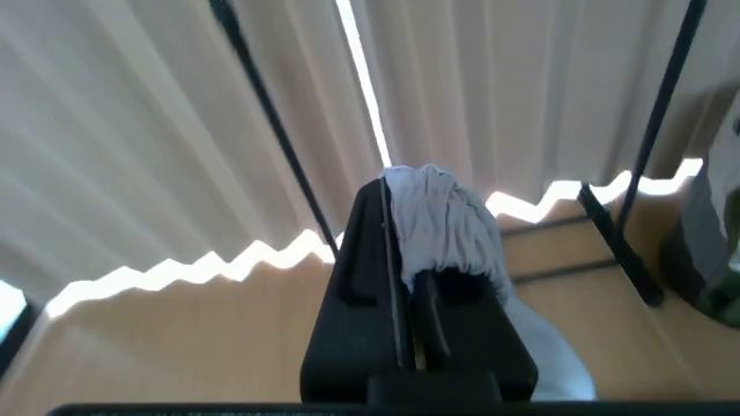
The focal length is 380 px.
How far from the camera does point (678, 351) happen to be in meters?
0.831

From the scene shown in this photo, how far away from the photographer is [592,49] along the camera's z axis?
2.736ft

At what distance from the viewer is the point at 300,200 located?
1.112 m

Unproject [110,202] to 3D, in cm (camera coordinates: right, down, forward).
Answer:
(-74.1, -1.7, 108.3)

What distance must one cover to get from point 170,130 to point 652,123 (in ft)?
3.560

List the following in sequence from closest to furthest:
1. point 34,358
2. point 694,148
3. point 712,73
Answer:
point 712,73 < point 694,148 < point 34,358

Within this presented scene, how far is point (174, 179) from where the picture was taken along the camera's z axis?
1.033 metres

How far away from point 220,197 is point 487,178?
0.791 m

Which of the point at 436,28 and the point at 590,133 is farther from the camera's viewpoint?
the point at 590,133

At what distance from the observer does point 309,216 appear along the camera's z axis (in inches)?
45.29

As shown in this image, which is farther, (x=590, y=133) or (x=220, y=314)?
(x=220, y=314)

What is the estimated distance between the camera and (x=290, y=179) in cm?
105.9

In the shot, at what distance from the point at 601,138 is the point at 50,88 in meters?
1.340

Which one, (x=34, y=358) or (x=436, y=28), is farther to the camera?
(x=34, y=358)

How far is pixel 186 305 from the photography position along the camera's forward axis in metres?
1.276

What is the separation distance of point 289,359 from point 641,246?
101.0cm

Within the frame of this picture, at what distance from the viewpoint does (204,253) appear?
1.264 m

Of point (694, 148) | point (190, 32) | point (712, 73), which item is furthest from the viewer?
point (694, 148)

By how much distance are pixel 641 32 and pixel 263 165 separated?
939mm

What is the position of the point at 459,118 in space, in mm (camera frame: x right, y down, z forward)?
(228, -222, 929)

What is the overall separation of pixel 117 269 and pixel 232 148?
0.772 metres

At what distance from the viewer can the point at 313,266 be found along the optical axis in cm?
124.7

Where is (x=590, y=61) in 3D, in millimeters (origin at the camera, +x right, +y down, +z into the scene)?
(509, -335, 855)
